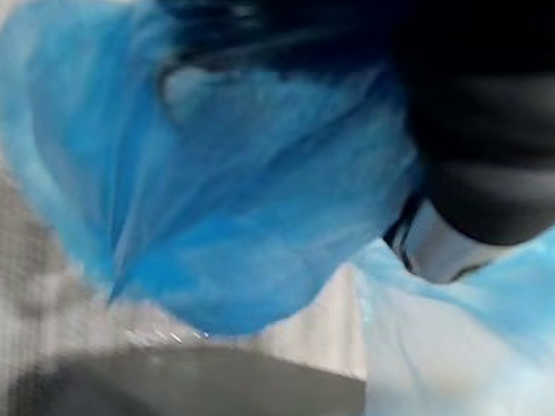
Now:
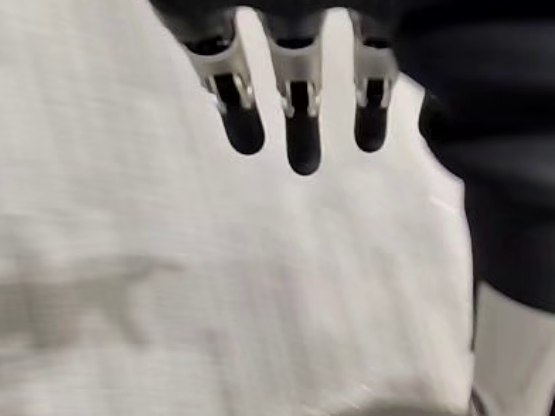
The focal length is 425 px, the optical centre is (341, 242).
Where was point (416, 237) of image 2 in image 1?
hidden
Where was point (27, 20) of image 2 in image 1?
out of view
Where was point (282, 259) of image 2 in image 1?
hidden
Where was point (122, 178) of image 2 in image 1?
out of view
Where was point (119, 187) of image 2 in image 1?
out of view
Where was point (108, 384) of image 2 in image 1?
out of view
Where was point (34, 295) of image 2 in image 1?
out of view
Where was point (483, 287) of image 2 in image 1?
on the gripper
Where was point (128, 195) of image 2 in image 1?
out of view
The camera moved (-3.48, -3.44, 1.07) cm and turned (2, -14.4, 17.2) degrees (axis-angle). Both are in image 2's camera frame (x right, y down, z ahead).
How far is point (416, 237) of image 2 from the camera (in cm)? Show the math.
Same point in image 1: hidden, so can't triangulate
Depth by eye ≈ 73.0 cm
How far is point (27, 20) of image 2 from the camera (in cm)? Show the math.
Same point in image 1: out of view, so can't triangulate
Depth by eye ≈ 50.3 cm
